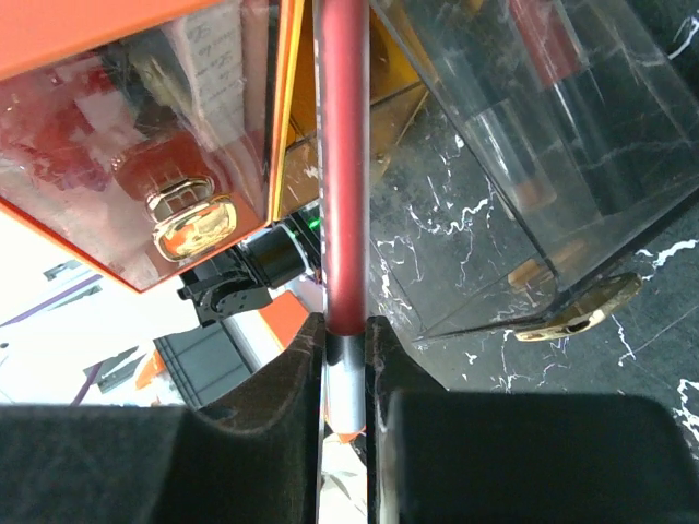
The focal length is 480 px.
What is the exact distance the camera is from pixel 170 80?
0.108 m

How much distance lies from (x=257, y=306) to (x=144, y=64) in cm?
44.4

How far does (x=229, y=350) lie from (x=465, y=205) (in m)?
2.323

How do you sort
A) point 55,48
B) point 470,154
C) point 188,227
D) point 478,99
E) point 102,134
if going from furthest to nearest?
point 470,154 → point 478,99 → point 188,227 → point 102,134 → point 55,48

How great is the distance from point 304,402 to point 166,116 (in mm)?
77

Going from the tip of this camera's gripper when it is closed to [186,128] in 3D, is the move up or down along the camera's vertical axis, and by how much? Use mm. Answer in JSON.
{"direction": "up", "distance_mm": 54}

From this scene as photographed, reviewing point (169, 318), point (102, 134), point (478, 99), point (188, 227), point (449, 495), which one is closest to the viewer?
point (449, 495)

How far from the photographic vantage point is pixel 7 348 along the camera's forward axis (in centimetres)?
42.5

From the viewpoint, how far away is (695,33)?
0.341 feet

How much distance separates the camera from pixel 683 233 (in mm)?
132

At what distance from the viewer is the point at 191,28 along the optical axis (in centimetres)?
9.7

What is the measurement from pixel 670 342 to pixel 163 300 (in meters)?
0.438

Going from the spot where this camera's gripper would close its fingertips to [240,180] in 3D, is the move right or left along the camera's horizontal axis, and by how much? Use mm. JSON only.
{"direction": "left", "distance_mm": 40}

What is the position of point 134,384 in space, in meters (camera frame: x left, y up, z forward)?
(1.217, -0.699, 2.740)

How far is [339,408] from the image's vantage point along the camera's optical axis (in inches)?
5.28

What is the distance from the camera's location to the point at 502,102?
0.169m

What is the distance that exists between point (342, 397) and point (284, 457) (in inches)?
2.29

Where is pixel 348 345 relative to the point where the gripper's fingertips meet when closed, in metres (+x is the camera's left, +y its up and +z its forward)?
(0.000, -0.004, -0.019)

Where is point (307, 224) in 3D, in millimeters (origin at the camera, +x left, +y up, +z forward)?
(46, 42, 537)

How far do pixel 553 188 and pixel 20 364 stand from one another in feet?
1.513

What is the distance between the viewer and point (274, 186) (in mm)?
195

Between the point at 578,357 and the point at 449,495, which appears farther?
the point at 578,357

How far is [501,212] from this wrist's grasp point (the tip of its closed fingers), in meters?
0.095

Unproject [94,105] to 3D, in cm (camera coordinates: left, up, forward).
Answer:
(5.3, 3.2, 10.1)

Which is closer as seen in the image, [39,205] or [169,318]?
[39,205]

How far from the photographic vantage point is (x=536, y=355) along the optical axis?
0.238 m

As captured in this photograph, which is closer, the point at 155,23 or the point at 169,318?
the point at 155,23
